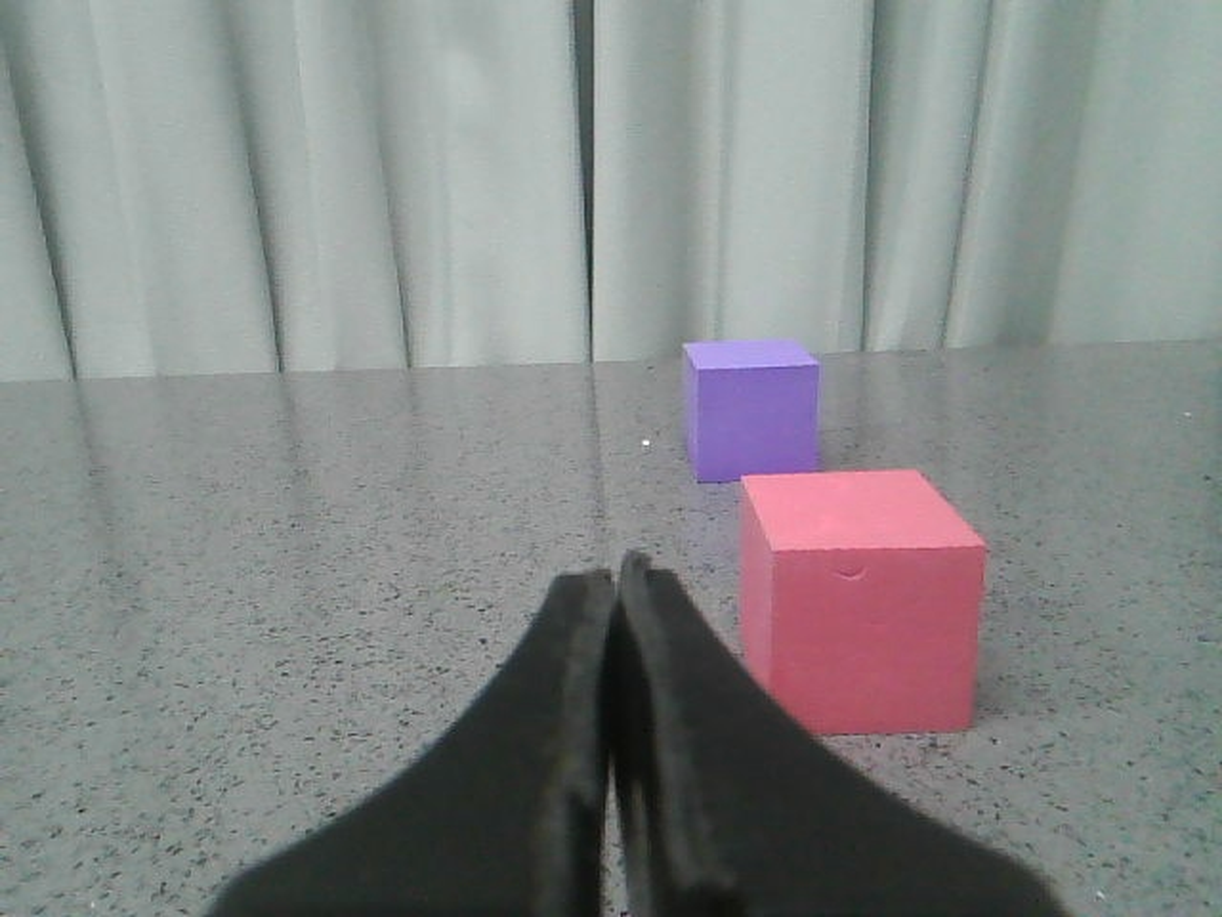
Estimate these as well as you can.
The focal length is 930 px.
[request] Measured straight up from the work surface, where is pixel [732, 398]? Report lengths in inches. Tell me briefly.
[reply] Measured up from the work surface, pixel [732, 398] is at 1.7 inches.
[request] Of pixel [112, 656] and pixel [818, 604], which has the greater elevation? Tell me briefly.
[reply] The one that's higher is pixel [818, 604].
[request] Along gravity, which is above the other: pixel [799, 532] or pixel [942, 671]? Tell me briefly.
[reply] Of pixel [799, 532] and pixel [942, 671], pixel [799, 532] is higher.
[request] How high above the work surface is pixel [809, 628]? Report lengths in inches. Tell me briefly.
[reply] Measured up from the work surface, pixel [809, 628] is at 1.4 inches.
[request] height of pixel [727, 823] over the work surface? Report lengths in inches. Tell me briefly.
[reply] Relative to the work surface, the height of pixel [727, 823] is 5.0 inches.
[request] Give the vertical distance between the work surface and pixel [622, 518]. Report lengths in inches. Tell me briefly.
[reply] Pixel [622, 518] is 0.0 inches above the work surface.
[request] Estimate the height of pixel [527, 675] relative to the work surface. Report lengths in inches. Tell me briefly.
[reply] Measured up from the work surface, pixel [527, 675] is at 4.8 inches.
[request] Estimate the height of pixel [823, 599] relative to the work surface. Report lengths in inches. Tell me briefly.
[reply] Measured up from the work surface, pixel [823, 599] is at 1.7 inches.
